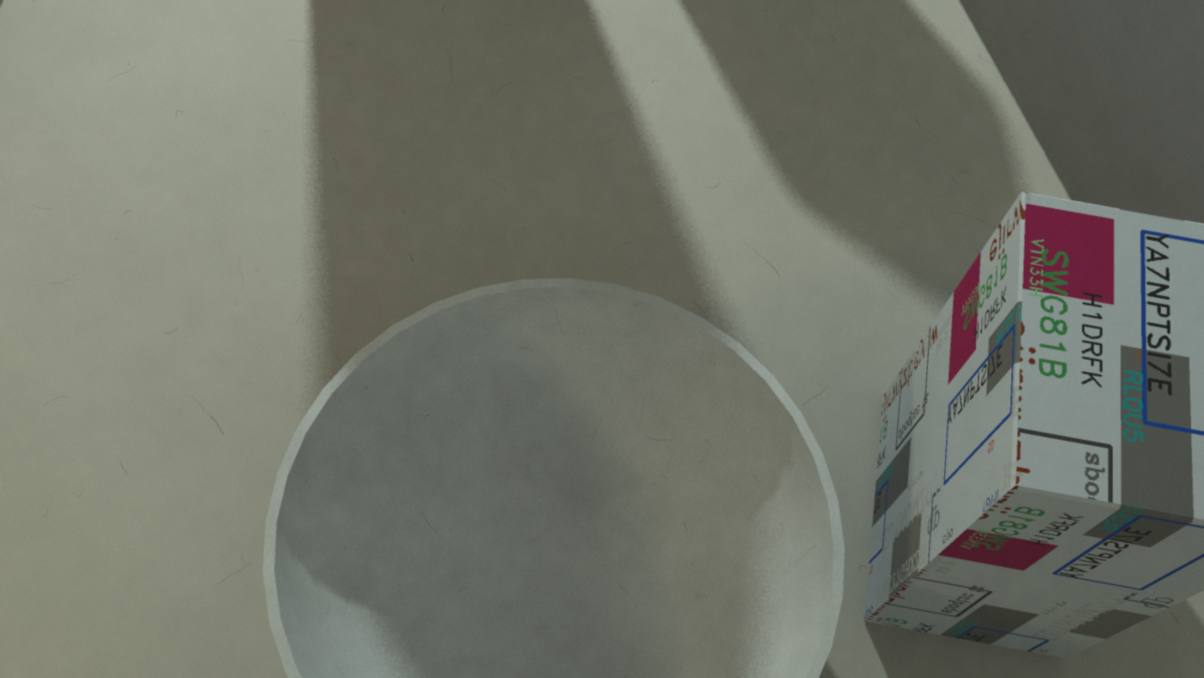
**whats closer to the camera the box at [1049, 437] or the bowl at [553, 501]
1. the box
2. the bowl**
1. the box

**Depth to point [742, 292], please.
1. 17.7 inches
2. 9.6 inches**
1. 17.7 inches

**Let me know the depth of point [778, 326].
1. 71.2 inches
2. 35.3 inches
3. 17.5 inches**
3. 17.5 inches

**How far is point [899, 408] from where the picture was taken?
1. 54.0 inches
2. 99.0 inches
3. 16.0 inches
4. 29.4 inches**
3. 16.0 inches

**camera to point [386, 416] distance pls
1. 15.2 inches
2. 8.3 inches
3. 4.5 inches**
1. 15.2 inches

